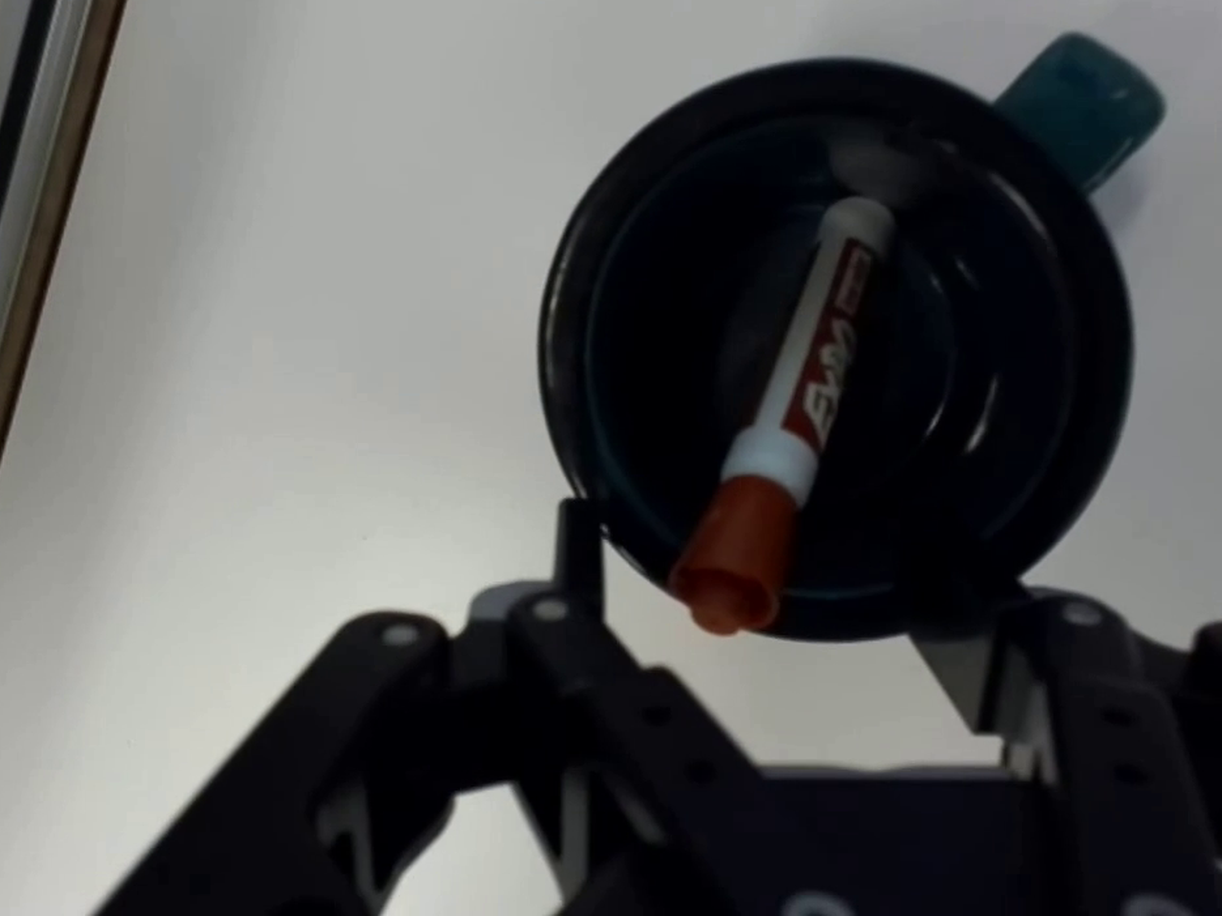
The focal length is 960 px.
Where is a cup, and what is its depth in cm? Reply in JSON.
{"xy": [987, 384], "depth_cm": 20.2}
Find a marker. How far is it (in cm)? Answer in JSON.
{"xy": [731, 565], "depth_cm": 16.0}
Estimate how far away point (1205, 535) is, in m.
0.247
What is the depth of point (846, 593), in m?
0.166
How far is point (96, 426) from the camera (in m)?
0.307
